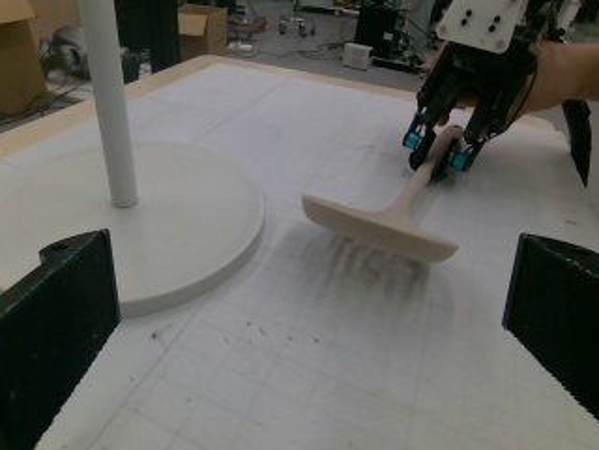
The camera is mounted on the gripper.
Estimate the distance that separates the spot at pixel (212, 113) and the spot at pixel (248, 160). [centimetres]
12.6
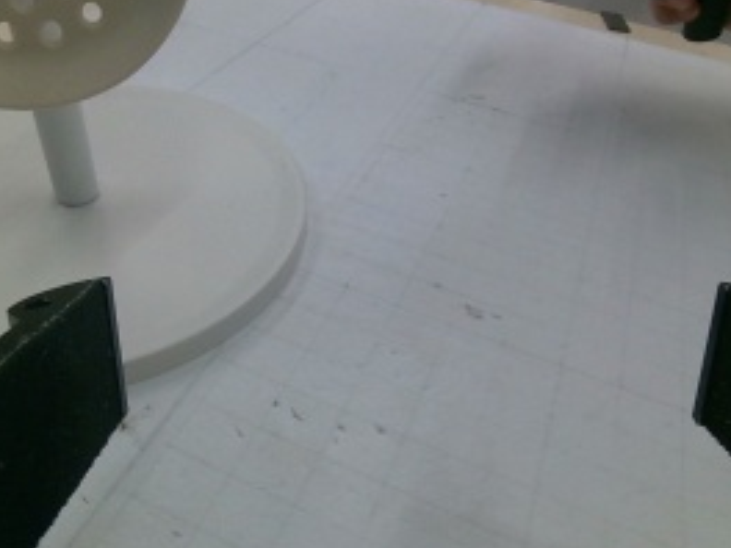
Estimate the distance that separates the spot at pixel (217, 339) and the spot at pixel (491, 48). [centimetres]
35.6
